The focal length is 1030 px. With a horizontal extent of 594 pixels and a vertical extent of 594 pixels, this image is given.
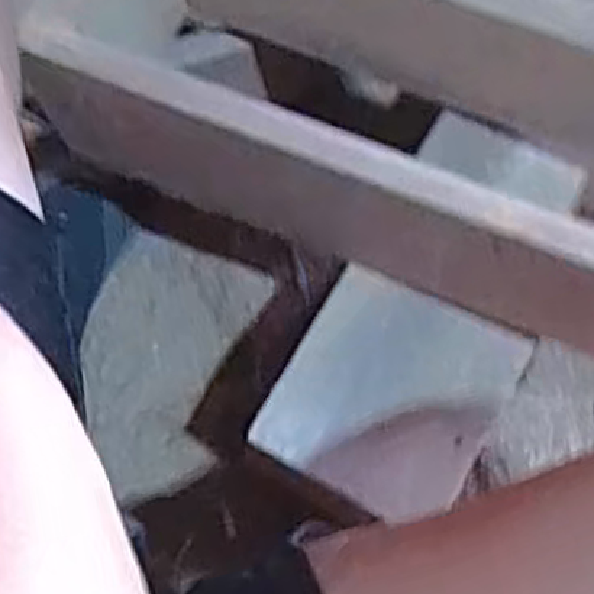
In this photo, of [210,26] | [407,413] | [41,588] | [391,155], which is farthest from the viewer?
[210,26]

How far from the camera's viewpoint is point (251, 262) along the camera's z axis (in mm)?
790

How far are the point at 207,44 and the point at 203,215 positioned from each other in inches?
5.66

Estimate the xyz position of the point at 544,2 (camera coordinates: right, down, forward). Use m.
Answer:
(0.134, -0.160, 0.548)

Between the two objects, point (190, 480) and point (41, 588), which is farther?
point (190, 480)

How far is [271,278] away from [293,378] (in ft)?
0.570

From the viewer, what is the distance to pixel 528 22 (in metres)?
0.551

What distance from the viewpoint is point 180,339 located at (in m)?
0.793

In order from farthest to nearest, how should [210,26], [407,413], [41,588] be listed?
[210,26], [407,413], [41,588]

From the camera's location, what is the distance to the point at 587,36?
54.3cm

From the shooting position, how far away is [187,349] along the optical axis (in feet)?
2.593

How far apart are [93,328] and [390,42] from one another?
32.5 centimetres

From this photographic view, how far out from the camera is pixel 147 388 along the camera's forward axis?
0.786 meters

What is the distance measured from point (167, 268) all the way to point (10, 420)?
1.699 feet

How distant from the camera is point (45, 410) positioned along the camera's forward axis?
0.297 meters

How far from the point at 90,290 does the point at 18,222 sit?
1.075ft

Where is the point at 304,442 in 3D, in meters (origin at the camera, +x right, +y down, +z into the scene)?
(0.005, 0.087, 0.614)

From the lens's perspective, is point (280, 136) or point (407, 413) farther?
point (407, 413)

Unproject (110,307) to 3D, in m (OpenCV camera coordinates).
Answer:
(-0.142, 0.008, 0.800)

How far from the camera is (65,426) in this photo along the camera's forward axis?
301 mm

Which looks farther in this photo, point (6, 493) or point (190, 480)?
point (190, 480)

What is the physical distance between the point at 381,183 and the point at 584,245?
107 mm

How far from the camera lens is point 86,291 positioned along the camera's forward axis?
2.637ft
